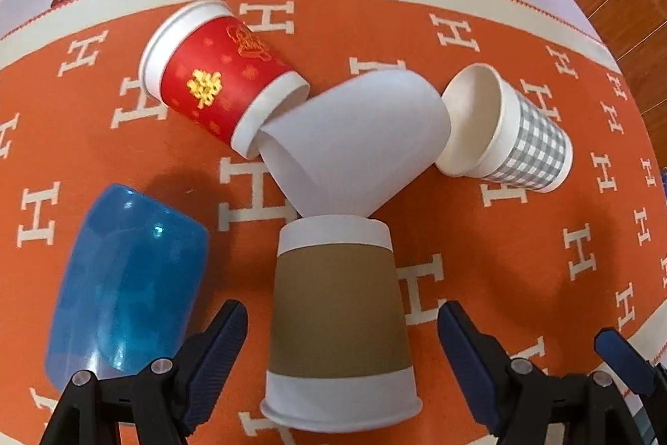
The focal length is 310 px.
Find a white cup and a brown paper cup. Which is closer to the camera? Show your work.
White cup: pixel (344, 152), depth: about 13.0 cm
Brown paper cup: pixel (339, 357), depth: about 10.2 cm
Depths: 10.2 < 13.0
Closer to the camera: brown paper cup
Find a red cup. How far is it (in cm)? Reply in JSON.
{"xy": [202, 64], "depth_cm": 12.4}
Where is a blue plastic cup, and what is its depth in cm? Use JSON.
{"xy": [139, 255], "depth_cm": 10.7}
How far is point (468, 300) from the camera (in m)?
0.185
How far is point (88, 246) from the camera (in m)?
0.097
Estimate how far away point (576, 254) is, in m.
0.215
